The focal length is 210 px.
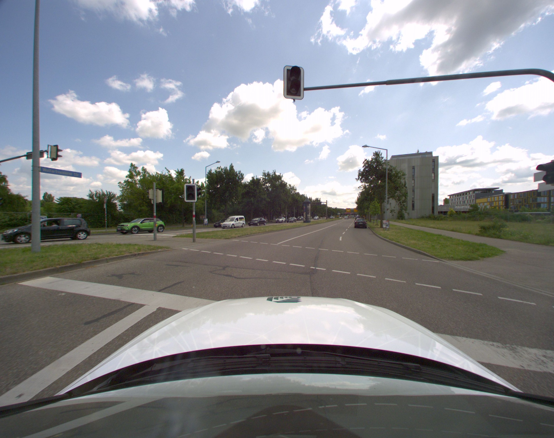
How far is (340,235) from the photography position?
1774 centimetres

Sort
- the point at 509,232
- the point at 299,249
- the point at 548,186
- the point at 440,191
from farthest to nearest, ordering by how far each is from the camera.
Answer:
1. the point at 440,191
2. the point at 509,232
3. the point at 299,249
4. the point at 548,186

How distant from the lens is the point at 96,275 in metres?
5.06

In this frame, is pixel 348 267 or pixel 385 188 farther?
pixel 385 188

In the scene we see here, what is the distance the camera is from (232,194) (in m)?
37.5

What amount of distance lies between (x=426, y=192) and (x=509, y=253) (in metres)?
81.6

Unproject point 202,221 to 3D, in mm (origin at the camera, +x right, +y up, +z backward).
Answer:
(-14936, -628, -39272)

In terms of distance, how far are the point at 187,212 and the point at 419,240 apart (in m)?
34.2

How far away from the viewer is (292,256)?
796 cm

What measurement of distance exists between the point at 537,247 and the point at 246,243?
1487 centimetres

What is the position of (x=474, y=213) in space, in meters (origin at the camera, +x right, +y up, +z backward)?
(57.45, 1.14, -61.45)

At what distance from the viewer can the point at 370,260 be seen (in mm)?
7660

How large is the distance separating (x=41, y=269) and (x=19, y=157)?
15.2 metres

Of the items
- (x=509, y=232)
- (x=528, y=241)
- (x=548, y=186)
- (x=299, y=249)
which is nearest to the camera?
(x=548, y=186)

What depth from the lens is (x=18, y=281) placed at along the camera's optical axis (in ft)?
15.0

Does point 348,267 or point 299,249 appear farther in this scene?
point 299,249

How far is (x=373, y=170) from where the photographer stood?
1085 inches

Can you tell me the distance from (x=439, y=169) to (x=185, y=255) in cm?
9328

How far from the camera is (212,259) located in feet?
23.2

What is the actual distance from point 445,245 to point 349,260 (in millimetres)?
7181

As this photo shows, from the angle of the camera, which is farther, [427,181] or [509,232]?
[427,181]

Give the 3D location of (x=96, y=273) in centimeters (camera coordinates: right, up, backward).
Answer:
(-470, -139, -528)

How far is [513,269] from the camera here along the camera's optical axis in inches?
255
